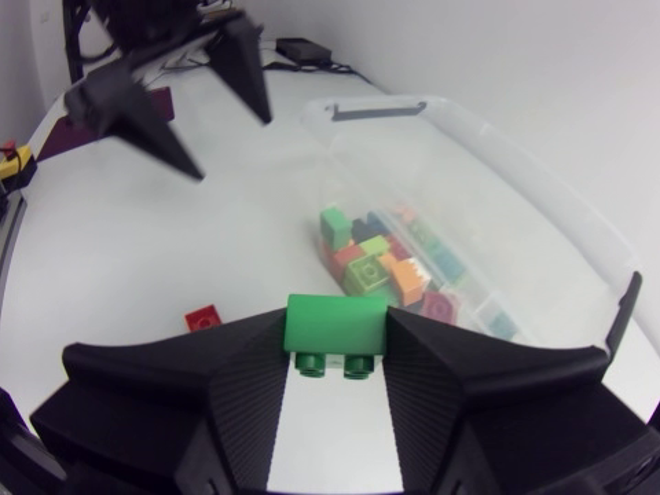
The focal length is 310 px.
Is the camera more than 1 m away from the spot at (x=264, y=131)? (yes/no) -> No
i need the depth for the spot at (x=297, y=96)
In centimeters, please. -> 69.0 cm
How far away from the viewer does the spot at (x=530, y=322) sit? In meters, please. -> 0.270 m
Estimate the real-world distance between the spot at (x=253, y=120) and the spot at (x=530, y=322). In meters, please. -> 0.582 m
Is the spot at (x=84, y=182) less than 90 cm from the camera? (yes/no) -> Yes
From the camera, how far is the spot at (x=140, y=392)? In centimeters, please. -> 3.9 cm
